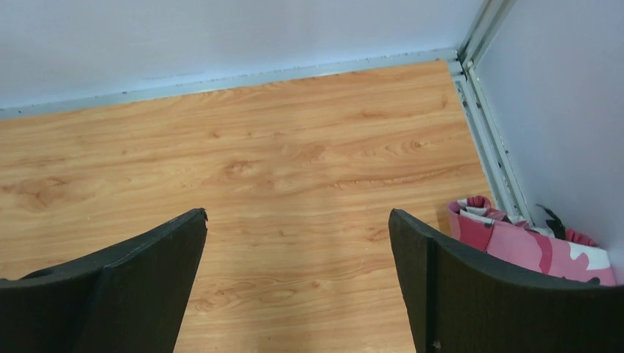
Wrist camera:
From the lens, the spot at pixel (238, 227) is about 447 millimetres away.
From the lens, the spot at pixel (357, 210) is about 445 millimetres away.
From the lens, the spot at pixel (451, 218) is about 391 millimetres away.
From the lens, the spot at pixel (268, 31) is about 481 millimetres away.
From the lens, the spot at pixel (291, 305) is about 404 millimetres away.
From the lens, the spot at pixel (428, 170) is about 460 millimetres away.
